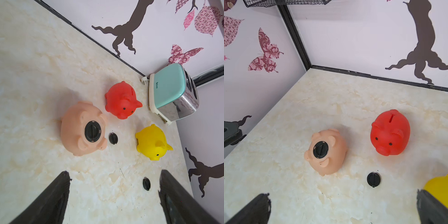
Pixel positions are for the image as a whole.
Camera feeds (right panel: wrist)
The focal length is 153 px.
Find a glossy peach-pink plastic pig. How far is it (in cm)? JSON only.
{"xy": [336, 153], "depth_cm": 40.3}
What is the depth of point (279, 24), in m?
0.698
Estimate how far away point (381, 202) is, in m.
0.386
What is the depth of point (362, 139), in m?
0.516
